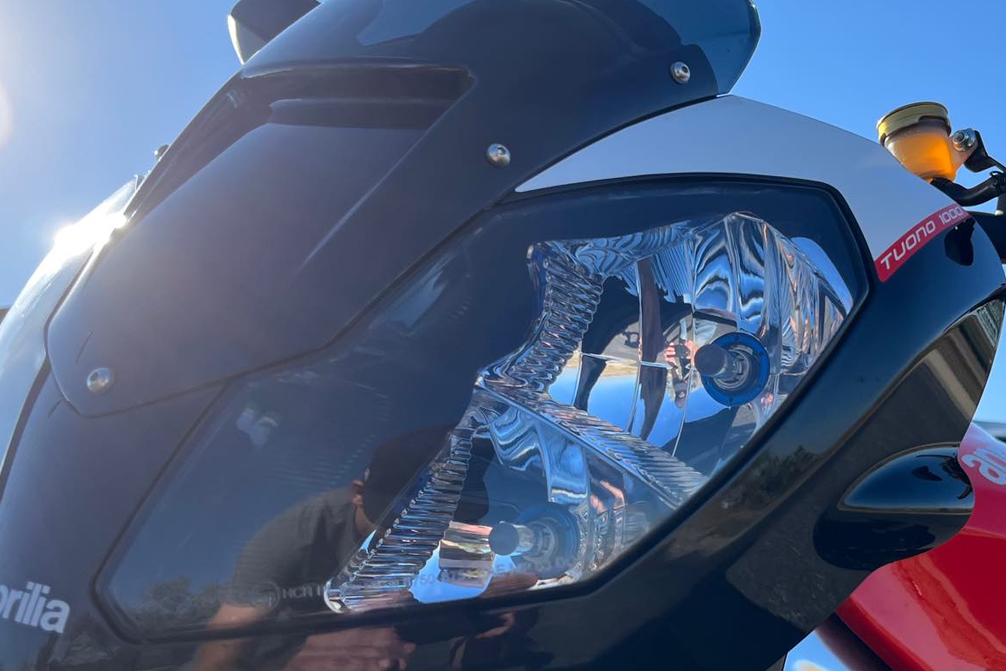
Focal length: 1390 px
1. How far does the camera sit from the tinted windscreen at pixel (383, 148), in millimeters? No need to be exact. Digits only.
462
